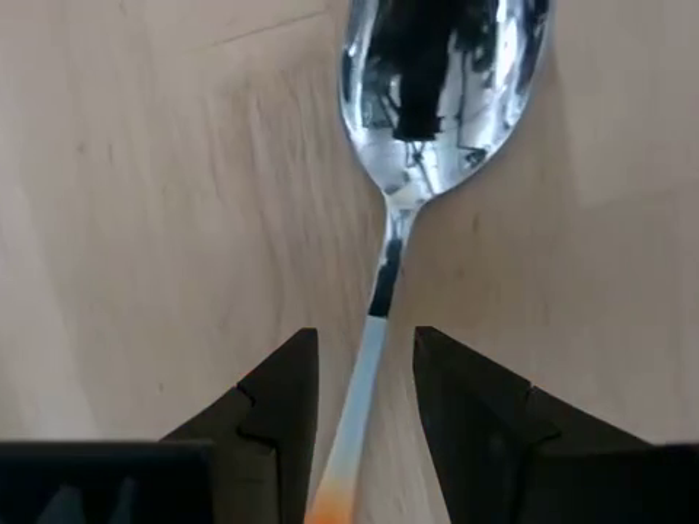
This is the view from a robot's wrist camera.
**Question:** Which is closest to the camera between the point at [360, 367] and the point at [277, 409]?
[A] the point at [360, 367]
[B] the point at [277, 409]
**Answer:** B

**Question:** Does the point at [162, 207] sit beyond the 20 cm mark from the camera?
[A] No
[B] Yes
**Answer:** A

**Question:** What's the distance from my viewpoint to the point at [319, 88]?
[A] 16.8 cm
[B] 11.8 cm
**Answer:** B

